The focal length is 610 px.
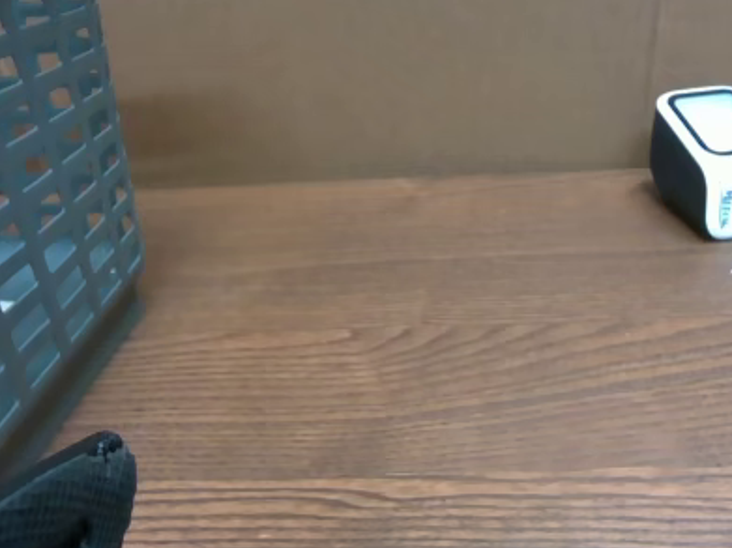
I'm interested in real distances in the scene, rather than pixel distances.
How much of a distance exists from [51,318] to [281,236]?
9.03 inches

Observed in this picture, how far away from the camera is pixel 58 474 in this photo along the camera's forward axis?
0.086m

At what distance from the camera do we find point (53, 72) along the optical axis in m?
0.325

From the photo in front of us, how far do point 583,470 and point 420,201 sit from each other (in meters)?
0.331

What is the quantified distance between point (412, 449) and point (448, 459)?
0.79 inches

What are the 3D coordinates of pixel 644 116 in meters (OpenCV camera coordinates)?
(0.273, -0.155, 0.562)

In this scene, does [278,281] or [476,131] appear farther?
[476,131]

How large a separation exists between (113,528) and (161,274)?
1.420 feet

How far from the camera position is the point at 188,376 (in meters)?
0.394

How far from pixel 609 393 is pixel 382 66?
38.5cm

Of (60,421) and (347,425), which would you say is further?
(60,421)

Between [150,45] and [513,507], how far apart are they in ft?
1.770

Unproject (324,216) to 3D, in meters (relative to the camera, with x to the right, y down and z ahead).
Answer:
(-0.036, -0.054, 0.567)

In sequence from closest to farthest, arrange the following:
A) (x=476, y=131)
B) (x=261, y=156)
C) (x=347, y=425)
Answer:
(x=347, y=425) < (x=476, y=131) < (x=261, y=156)

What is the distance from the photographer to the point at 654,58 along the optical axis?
531 millimetres

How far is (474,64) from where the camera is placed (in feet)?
1.852

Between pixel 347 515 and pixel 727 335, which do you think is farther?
pixel 727 335

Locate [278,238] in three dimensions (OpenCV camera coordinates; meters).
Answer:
(-0.074, -0.031, 0.540)

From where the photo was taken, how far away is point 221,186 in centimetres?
66.7

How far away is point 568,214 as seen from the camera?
1.686 ft

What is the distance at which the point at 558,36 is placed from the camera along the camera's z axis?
1.758 feet

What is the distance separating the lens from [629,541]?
0.255m

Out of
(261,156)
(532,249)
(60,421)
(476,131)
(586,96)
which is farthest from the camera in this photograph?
(261,156)
